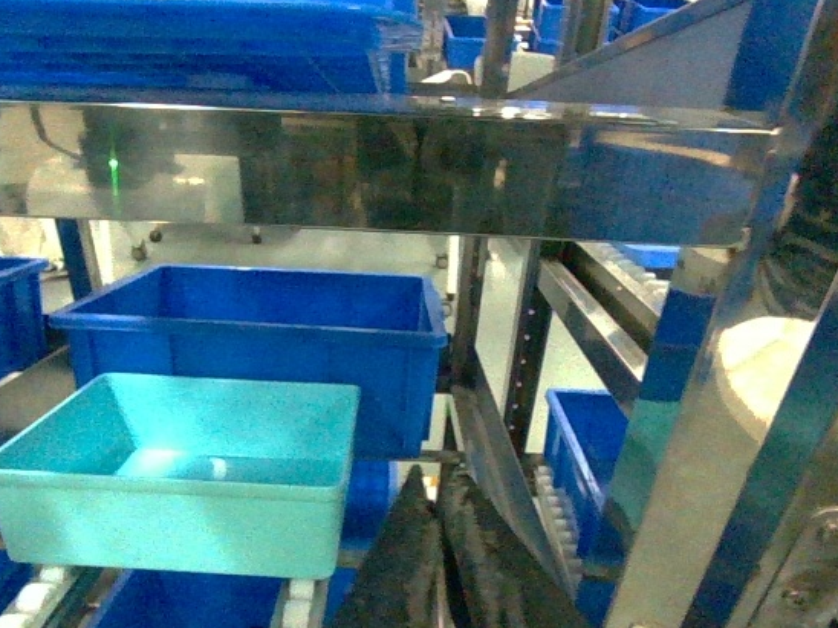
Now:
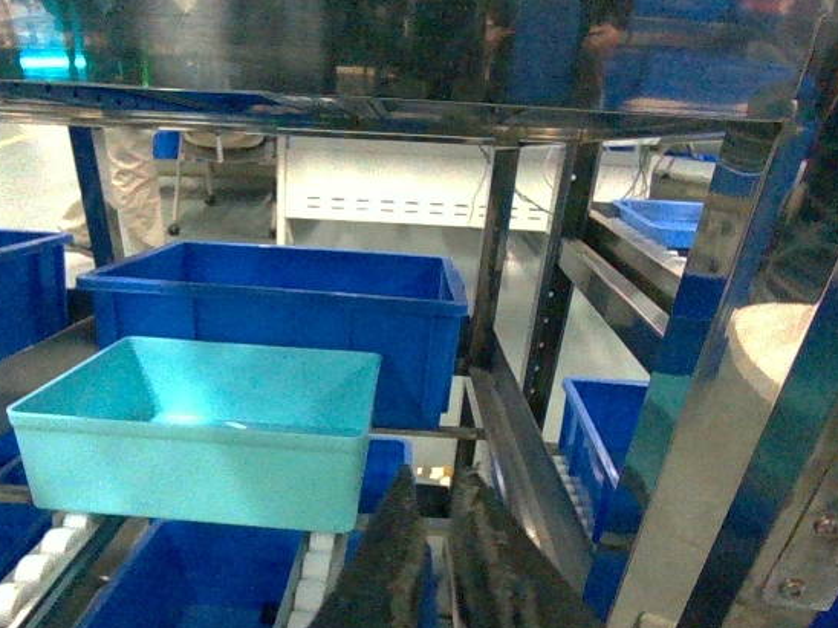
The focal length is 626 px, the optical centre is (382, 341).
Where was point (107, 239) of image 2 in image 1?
[82, 261]
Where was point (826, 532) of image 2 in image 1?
[793, 602]
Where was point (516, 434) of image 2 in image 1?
[496, 458]
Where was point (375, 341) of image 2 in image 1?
[355, 370]
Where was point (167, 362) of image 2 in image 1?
[144, 399]
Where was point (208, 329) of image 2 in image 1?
[186, 363]
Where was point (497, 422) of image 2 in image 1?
[479, 444]
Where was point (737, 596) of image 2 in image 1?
out of view
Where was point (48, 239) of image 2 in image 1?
[22, 267]
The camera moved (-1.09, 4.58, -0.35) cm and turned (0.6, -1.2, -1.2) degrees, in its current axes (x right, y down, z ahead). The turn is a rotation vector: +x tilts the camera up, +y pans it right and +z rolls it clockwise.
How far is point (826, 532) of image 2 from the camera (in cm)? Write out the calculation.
In image 1: (793, 602)
Lens distortion: small
With the camera's turn undone = (793, 602) rotated by (-0.6, 1.2, 1.2) degrees = (808, 622)
Disparity in y = 622 - 532 = 90 px
Pixels from centre = 622 - 341 = 281 px
Depth = (focal length * move down - pixels from centre * move ahead) / disparity = (626 * 4.58 - 281 * (-0.35)) / 90 = (2867.08 - (-98.35)) / 90 = 2965.43 / 90 = 32.9 cm
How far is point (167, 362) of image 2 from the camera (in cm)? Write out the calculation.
In image 1: (144, 399)
Lens distortion: small
With the camera's turn undone = (144, 399) rotated by (-0.6, 1.2, 1.2) degrees = (157, 400)
Disparity in y = 400 - 362 = 38 px
Pixels from centre = 400 - 341 = 59 px
Depth = (focal length * move down - pixels from centre * move ahead) / disparity = (626 * 4.58 - 59 * (-0.35)) / 38 = (2867.08 - (-20.65)) / 38 = 2887.73 / 38 = 76.0 cm
